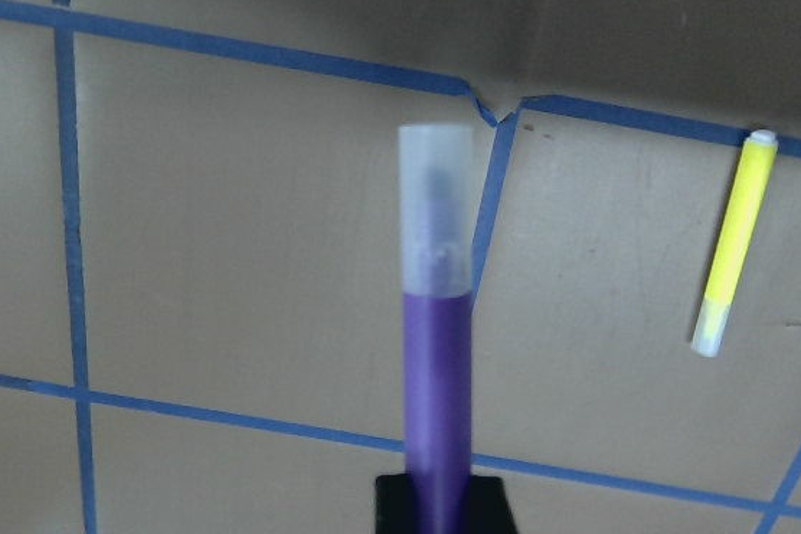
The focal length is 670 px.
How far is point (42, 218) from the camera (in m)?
0.395
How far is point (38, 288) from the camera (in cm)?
41.5
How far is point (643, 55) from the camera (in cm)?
33.9
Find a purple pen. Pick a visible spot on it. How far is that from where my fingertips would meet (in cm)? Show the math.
Where the fingertips would meet: at (445, 511), depth ≈ 16.0 cm
Purple pen: at (437, 150), depth ≈ 14.3 cm
Ahead = object depth - fingertip depth = 14.3 - 16.0 = -1.7 cm
Right of the fingertips ≈ -0.3 cm
Down from the fingertips ≈ -8.4 cm
Distance = √(ahead² + right² + down²) = √((-1.7)² + (-0.3)² + (-8.4)²) = 8.6 cm
